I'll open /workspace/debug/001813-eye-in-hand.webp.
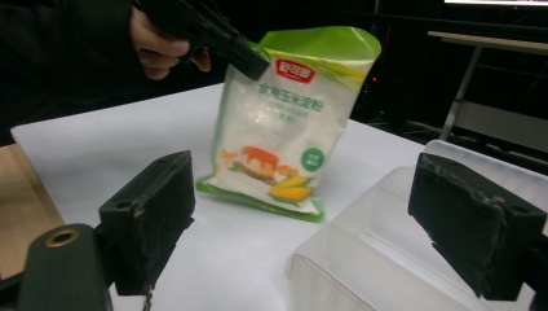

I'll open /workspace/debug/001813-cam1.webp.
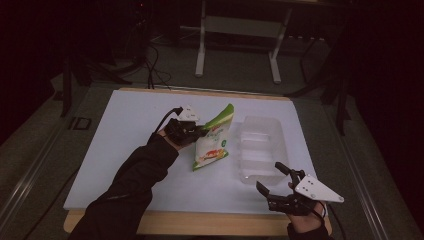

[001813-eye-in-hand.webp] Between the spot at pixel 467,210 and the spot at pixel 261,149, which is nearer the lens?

The spot at pixel 467,210.

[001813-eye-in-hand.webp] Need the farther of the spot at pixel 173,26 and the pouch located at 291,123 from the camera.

The pouch located at 291,123.

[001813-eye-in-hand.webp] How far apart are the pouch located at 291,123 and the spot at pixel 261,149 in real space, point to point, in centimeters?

Around 4.2 cm.

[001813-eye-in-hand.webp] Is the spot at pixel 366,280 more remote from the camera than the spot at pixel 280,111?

No.

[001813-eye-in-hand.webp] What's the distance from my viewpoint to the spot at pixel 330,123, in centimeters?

Around 28.9 cm.

